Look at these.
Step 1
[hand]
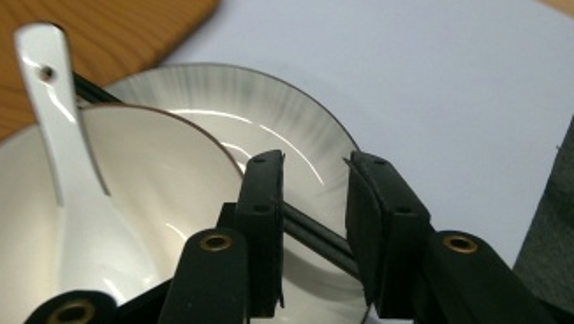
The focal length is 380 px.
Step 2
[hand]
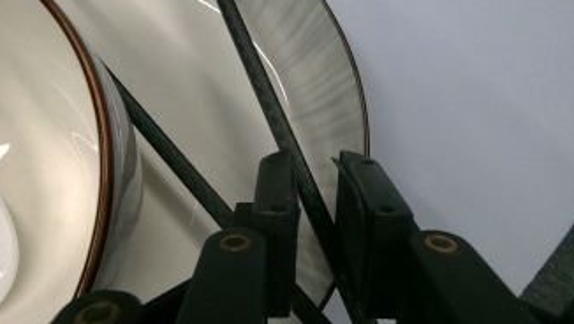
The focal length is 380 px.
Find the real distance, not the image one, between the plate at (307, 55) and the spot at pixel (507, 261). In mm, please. 106
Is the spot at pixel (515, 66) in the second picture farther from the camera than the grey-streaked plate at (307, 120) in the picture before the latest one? no
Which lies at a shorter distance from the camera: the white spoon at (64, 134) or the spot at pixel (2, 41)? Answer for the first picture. white spoon at (64, 134)
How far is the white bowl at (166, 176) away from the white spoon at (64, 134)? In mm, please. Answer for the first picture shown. 48
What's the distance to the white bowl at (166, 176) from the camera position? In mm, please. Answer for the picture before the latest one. 178
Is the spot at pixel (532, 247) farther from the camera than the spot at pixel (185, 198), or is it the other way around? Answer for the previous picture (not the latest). spot at pixel (532, 247)
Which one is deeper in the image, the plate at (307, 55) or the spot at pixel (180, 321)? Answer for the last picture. plate at (307, 55)
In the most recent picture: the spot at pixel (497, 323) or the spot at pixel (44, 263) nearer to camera spot at pixel (497, 323)
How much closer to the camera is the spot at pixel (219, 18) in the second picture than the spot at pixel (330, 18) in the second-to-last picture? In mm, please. 134
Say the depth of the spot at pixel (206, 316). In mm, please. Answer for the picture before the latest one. 54
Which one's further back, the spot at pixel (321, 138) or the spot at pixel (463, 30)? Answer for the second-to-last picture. spot at pixel (463, 30)
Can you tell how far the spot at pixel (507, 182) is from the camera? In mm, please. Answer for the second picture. 148
